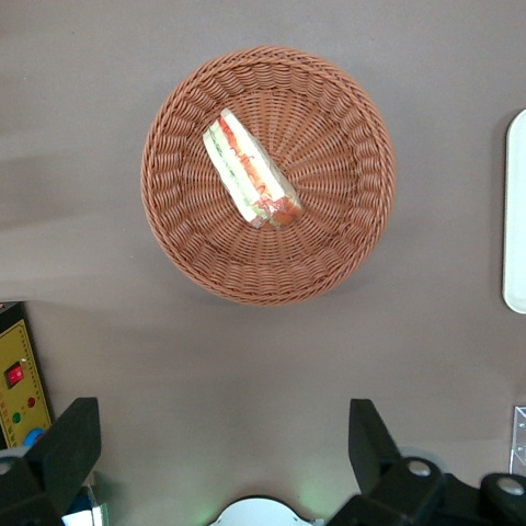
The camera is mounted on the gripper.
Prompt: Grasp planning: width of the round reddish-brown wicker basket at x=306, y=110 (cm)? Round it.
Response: 29 centimetres

